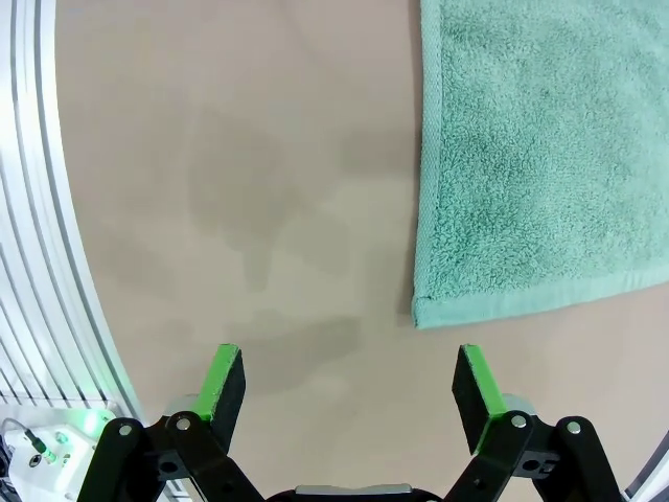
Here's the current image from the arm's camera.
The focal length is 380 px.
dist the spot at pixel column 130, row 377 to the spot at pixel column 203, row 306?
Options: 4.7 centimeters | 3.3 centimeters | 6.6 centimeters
6.6 centimeters
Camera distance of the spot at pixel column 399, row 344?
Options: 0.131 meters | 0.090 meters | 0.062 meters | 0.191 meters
0.191 meters
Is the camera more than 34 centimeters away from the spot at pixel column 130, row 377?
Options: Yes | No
No
